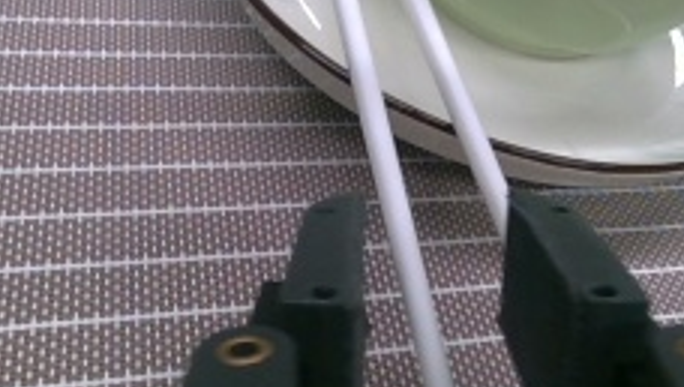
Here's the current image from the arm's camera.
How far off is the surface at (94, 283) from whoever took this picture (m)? 0.134 meters
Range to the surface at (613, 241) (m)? 0.164 meters
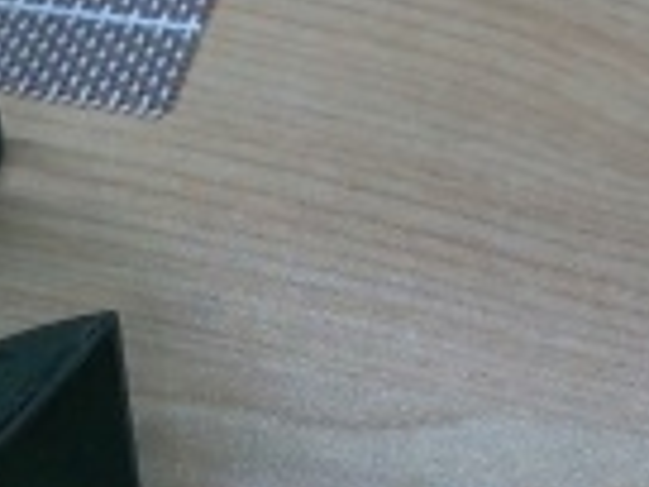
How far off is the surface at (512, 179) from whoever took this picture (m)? 0.117 meters
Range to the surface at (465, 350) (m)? 0.108 meters
